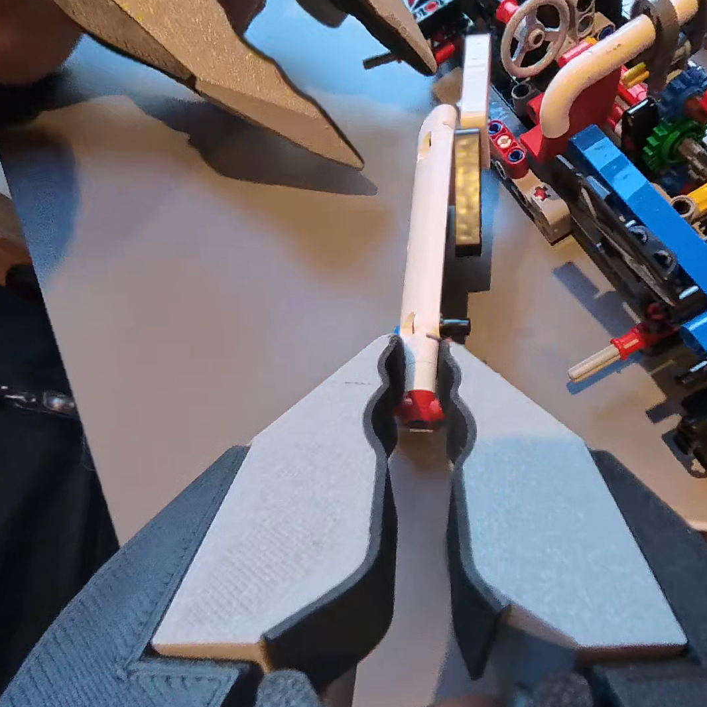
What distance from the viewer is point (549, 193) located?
7.16 inches

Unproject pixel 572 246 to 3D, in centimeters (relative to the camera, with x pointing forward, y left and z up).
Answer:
(18.8, -8.1, 3.8)

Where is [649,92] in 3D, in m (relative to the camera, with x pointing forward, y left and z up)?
(0.157, -0.090, 0.077)

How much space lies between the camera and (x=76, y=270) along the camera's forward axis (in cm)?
30.1

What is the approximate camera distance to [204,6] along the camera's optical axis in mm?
204

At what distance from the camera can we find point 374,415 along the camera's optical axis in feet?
0.350

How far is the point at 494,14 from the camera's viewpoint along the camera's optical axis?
18.1 centimetres

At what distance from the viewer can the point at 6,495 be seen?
0.232 m

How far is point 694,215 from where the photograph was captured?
0.147 meters

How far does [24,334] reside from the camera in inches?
11.62

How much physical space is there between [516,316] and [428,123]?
70 millimetres

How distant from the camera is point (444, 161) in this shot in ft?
0.553

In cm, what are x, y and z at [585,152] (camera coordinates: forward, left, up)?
(14.5, -6.6, 5.5)
